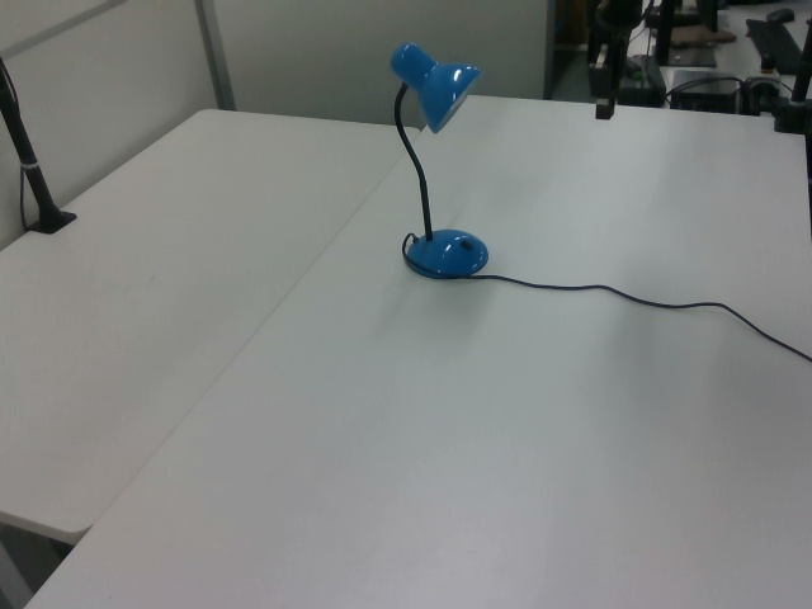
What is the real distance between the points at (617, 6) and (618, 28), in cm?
2.7
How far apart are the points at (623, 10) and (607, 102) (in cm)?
12.7
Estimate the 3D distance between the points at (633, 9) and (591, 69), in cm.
8.7
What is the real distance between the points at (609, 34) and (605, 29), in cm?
0.8
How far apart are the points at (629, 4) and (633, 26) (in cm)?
3.0
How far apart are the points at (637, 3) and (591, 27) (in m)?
0.061
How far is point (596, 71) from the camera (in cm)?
100.5
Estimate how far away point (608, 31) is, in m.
0.995
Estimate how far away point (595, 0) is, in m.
0.983
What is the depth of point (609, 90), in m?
1.036
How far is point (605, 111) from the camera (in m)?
1.072
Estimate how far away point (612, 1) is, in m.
0.974
